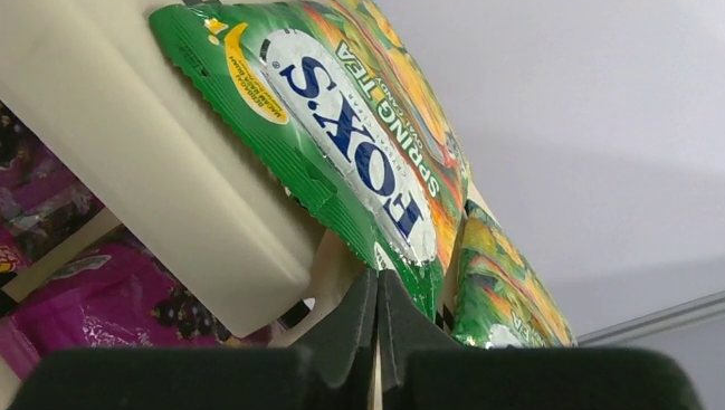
Query: What's the additional depth of pixel (362,208) compared with the panel at (113,86)?
A. 3.8 inches B. 8.2 inches C. 0.8 inches D. 1.7 inches
Result: D. 1.7 inches
Query: Determine the distance from the panel at (113,86) to pixel (362,208).
A. 3.1 inches B. 6.7 inches
Result: A. 3.1 inches
Query: Along the viewing direction, how far away is pixel (72,167)?
A. 4.6 inches B. 21.2 inches C. 45.6 inches D. 9.8 inches
Result: A. 4.6 inches
Query: I need to know if pixel (342,178) is closer than 4 inches to the camera.
A. No B. Yes
Result: A. No
Query: how far is it pixel (375,303) to pixel (187,67)
A. 5.4 inches B. 3.2 inches
Result: B. 3.2 inches
Query: What's the camera depth reading for pixel (454,112)?
A. 28.1 inches B. 59.5 inches C. 19.3 inches D. 40.9 inches
Result: C. 19.3 inches
Query: Is pixel (187,67) less than 7.3 inches out from the lens?
A. Yes B. No
Result: A. Yes
